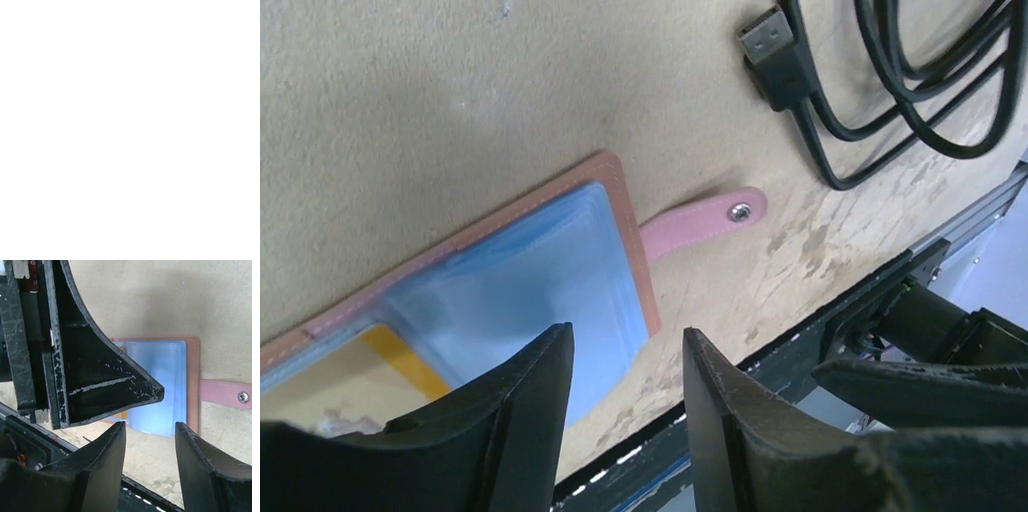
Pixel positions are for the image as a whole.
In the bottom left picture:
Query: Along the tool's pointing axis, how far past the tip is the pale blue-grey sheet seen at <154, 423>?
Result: The pale blue-grey sheet seen at <154, 423>: 0.062 meters.
